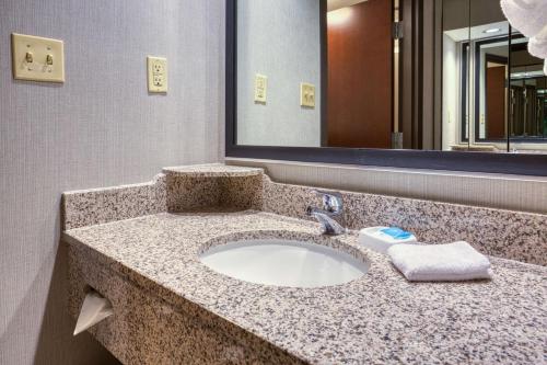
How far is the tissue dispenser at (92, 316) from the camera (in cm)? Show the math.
Edge pixels: (73, 332), (112, 309)
Actual span ≈ 9.6 cm
Span in pixels = √((112 − 73)² + (332 − 309)²) = 45 px
Focal length ≈ 400 px
Depth = focal length × actual span ÷ span in pixels = 400 × 9.6 ÷ 45 = 85.3 cm
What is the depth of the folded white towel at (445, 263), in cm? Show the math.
Edge pixels: (392, 264), (488, 259)
Actual span ≈ 15.7 cm
Span in pixels = √((488 − 392)² + (264 − 259)²) = 96 px
Depth = focal length × actual span ÷ span in pixels = 400 × 15.7 ÷ 96 = 65.4 cm
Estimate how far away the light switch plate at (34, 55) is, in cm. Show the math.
Edge pixels: (11, 58), (64, 58)
Actual span ≈ 12.2 cm
Span in pixels = 64 − 11 = 53 px
Depth = focal length × actual span ÷ span in pixels = 400 × 12.2 ÷ 53 = 92.1 cm
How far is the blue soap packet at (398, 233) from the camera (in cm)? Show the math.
Edge pixels: (382, 228), (409, 237)
Actual span ≈ 6.0 cm
Span in pixels = √((409 − 382)² + (237 − 228)²) = 28 px
Depth = focal length × actual span ÷ span in pixels = 400 × 6.0 ÷ 28 = 85.7 cm
